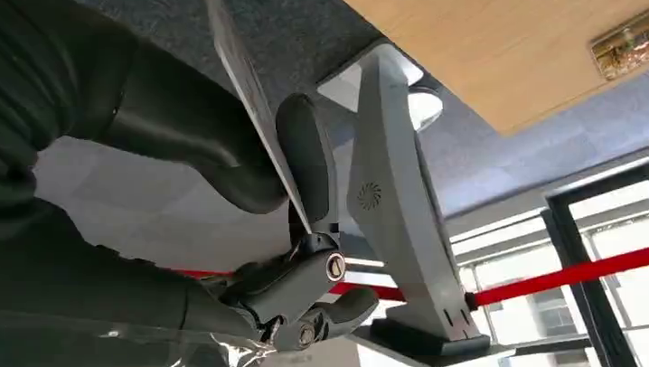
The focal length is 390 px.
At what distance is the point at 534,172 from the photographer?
2.807 meters

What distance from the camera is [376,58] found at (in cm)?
138.7

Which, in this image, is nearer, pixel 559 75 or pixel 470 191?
pixel 559 75

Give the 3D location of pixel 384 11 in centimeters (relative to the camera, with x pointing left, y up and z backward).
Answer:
(-4.5, 13.0, -30.2)

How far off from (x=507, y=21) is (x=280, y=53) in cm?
110.8

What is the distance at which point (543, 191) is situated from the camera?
10.199 ft

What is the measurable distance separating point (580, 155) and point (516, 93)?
8.710ft

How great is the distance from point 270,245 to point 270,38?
2161mm

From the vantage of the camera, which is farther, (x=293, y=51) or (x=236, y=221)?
(x=236, y=221)

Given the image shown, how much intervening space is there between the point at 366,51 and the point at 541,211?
2.535 metres

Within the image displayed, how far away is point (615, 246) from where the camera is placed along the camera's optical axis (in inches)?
112.75

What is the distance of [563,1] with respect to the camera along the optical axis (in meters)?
0.327

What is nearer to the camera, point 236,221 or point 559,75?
point 559,75

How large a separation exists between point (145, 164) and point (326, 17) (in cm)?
107.9

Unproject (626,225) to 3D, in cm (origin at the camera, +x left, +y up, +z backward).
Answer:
(-215.7, -30.3, -284.7)

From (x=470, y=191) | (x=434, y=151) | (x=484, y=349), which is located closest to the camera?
(x=484, y=349)

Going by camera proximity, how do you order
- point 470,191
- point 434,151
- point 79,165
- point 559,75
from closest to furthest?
point 559,75 → point 79,165 → point 434,151 → point 470,191

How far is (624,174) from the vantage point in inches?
114.04

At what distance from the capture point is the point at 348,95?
5.108 feet

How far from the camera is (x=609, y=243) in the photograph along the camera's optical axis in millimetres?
2890

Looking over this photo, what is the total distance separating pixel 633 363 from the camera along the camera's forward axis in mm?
2484

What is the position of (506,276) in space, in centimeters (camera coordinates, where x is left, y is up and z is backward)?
(-155.3, -79.5, -336.6)

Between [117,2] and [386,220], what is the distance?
98.5 centimetres
